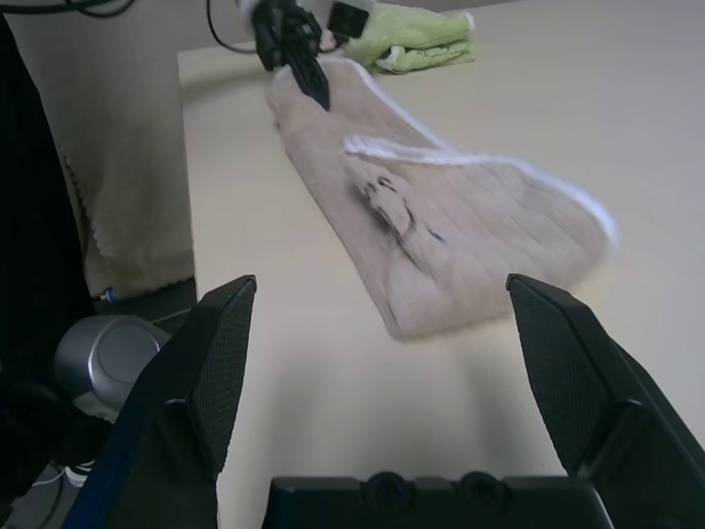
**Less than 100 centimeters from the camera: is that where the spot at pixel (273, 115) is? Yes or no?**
Yes

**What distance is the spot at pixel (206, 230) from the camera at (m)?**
Looks like 0.306 meters.

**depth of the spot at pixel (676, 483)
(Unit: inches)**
Approximately 2.6 inches.

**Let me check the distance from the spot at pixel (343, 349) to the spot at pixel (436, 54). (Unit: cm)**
Just about 41.9 centimeters.

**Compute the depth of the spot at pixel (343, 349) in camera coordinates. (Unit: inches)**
It's roughly 8.5 inches from the lens.

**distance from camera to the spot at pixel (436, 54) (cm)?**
50.2 centimeters.

